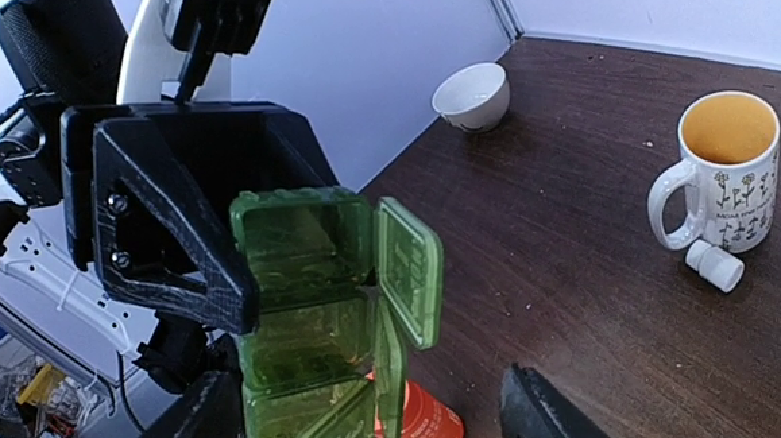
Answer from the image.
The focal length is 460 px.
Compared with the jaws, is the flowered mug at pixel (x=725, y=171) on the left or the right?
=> right
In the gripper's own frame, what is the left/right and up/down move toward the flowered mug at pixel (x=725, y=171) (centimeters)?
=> right 26.1, down 3.0
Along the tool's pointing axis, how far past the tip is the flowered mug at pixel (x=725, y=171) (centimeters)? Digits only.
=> 17.0
